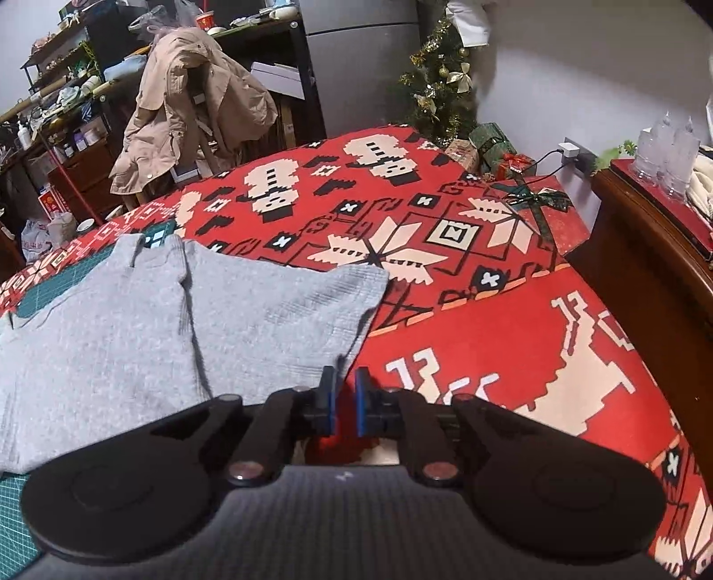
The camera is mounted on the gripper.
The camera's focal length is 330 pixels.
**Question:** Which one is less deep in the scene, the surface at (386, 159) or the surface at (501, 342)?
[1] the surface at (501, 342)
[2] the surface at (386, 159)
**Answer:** 1

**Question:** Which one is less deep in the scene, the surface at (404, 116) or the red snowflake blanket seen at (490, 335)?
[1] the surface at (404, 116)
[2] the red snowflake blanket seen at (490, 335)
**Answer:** 2

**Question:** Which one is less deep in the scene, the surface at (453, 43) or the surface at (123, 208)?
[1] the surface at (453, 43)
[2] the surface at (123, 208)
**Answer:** 1

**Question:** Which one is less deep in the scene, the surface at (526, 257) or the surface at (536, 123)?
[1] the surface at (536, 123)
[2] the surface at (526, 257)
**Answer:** 2

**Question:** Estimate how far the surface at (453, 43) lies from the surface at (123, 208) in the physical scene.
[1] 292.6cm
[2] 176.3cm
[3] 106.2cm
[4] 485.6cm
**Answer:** 2

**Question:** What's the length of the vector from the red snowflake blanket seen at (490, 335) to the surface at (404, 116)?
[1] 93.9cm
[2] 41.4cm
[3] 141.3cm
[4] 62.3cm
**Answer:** 3

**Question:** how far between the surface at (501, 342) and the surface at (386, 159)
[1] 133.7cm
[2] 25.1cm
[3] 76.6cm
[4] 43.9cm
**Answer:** 2

